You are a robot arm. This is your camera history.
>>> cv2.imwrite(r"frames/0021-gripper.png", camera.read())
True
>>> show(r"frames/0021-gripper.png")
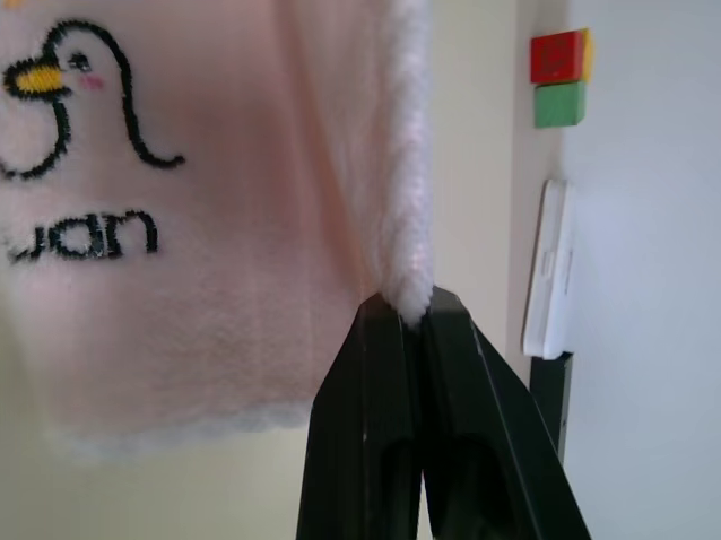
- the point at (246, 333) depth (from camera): 0.123 meters
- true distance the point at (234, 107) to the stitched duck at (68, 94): 0.041 meters
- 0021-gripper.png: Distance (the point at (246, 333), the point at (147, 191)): 0.046 meters
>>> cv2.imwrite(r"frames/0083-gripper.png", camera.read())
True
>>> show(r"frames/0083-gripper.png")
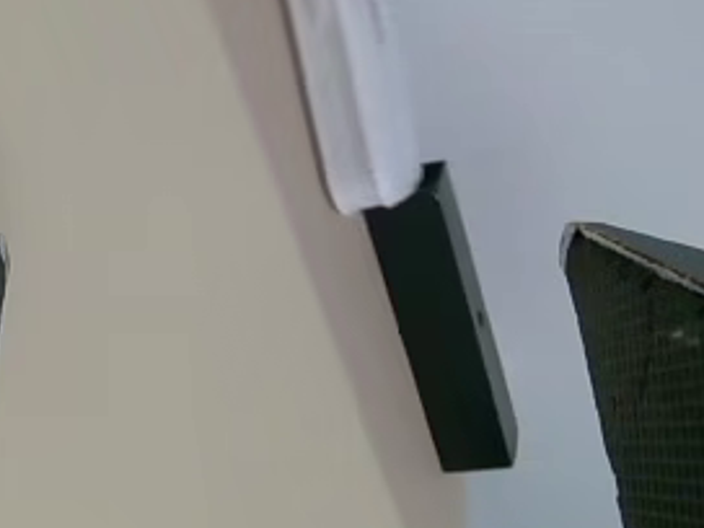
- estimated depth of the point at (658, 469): 0.088 meters
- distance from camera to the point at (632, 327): 0.093 meters
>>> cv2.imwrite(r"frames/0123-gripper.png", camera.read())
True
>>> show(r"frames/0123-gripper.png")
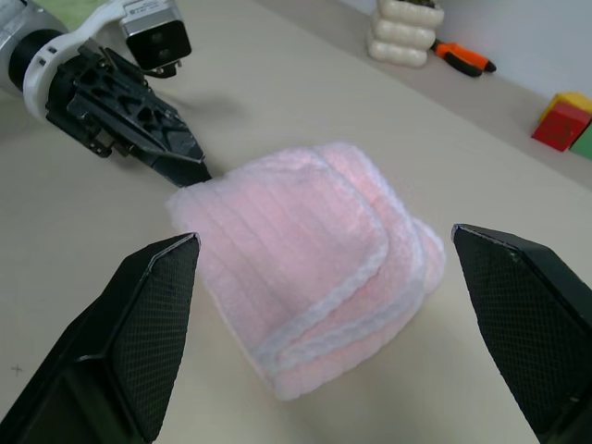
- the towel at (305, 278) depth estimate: 0.199 meters
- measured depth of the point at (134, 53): 0.227 meters
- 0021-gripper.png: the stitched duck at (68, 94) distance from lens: 0.107 meters
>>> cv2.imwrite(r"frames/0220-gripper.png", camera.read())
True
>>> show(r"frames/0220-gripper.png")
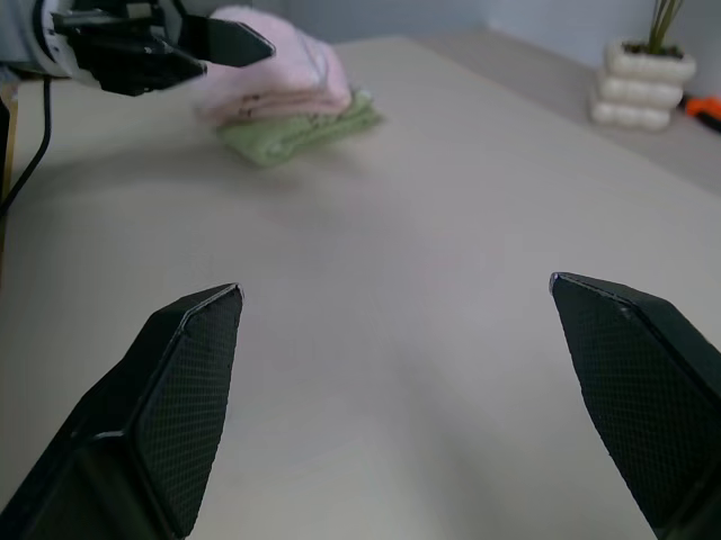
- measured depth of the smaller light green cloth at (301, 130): 0.443 meters
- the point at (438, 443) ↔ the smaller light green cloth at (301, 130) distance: 0.329 meters
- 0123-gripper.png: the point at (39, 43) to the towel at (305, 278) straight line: 0.211 meters
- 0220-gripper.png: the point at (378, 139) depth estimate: 0.484 meters
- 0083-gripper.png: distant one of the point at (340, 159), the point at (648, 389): the point at (340, 159)
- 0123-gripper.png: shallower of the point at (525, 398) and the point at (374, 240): the point at (525, 398)
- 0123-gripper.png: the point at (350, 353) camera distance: 0.192 meters
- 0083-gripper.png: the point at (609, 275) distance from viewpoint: 0.099 meters
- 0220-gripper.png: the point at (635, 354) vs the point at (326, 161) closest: the point at (635, 354)
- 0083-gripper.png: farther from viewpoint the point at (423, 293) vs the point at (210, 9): the point at (423, 293)
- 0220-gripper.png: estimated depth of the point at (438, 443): 0.225 meters
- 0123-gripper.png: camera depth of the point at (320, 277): 0.200 meters
